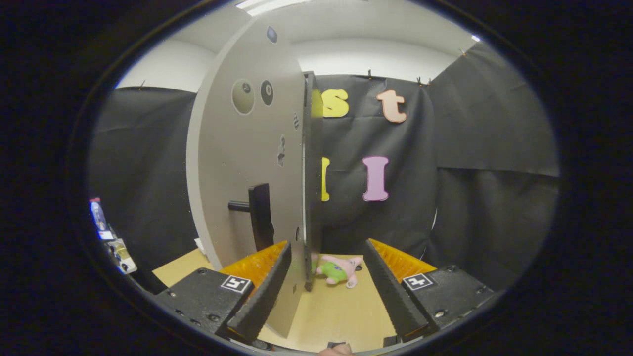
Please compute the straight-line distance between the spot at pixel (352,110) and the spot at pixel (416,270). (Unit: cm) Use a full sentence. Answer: The distance separating the spot at pixel (352,110) and the spot at pixel (416,270) is roughly 95.8 centimeters.
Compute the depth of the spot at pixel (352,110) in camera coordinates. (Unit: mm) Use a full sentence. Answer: From where the picture was taken, the spot at pixel (352,110) is about 856 millimeters away.
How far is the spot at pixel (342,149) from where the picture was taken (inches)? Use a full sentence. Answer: The camera is separated from the spot at pixel (342,149) by 35.3 inches.
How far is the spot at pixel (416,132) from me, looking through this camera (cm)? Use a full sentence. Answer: The spot at pixel (416,132) appears at a camera distance of 79.7 centimeters.
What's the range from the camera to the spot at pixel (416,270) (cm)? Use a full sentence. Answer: Looking through the camera, the spot at pixel (416,270) is about 8.2 centimeters away.
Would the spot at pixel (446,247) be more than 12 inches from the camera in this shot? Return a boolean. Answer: true
